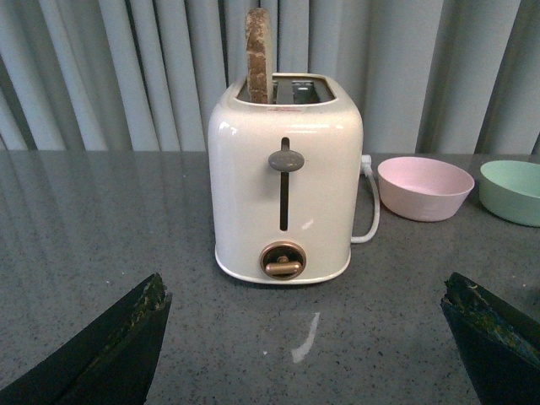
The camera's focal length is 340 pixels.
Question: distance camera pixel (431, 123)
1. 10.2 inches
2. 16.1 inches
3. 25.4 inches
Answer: 3

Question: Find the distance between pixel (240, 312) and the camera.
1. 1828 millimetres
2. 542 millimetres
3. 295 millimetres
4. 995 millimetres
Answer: 3

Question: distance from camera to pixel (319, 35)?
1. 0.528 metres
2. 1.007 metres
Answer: 1

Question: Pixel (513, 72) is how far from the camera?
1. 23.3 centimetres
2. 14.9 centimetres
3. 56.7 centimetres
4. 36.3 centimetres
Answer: 3

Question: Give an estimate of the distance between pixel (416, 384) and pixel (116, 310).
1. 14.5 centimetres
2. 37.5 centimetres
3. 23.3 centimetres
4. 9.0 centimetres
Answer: 3

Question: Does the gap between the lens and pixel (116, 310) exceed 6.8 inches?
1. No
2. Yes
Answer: 1

